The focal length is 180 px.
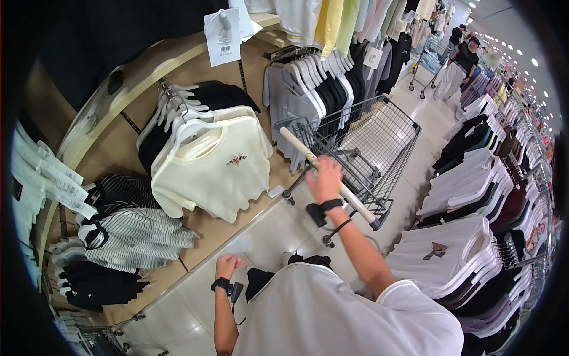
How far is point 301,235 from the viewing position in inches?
55.07

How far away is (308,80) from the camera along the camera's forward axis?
2.398ft

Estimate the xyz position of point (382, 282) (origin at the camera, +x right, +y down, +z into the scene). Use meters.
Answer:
(0.207, 0.241, 0.313)

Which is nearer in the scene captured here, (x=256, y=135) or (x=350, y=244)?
(x=350, y=244)

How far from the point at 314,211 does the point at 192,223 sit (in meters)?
1.207

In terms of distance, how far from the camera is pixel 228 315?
36.2 cm

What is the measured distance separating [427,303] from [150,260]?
1199 millimetres

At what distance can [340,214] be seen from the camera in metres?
0.441

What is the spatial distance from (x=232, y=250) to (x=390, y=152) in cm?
141.2

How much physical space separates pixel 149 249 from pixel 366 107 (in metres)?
1.484

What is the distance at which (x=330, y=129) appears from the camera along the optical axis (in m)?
0.935

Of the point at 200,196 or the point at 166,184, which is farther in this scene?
the point at 200,196

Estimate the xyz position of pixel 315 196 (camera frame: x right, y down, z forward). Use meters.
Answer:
(0.067, 0.059, 0.461)

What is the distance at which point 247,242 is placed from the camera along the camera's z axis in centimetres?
135.9

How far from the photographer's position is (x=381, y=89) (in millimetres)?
1560

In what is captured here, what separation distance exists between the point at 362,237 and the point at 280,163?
1214 mm

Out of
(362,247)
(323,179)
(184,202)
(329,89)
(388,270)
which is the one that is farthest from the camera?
(329,89)

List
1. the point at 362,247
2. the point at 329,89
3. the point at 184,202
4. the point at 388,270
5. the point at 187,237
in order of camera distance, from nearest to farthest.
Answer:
the point at 388,270 → the point at 362,247 → the point at 184,202 → the point at 329,89 → the point at 187,237

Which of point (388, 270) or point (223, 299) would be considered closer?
point (388, 270)

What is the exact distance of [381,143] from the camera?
1.191 meters

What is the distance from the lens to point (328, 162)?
1.618ft

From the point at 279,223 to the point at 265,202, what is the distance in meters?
0.204

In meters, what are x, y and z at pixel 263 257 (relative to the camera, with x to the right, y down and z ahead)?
(-0.198, 0.650, 1.297)
